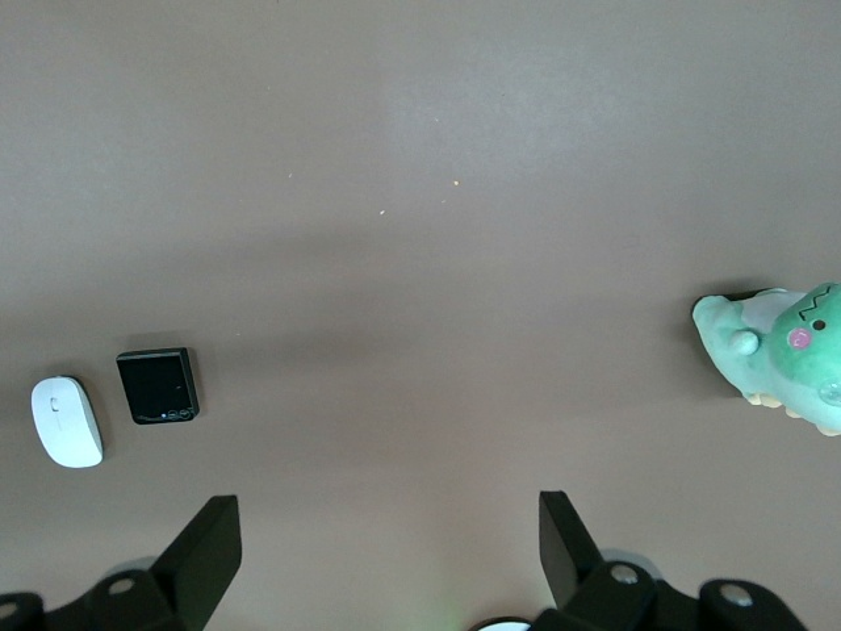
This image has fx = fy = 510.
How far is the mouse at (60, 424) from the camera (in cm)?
51.9
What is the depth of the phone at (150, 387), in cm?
56.2
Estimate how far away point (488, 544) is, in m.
0.630
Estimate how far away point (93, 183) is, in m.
0.506
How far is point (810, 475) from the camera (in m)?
0.610
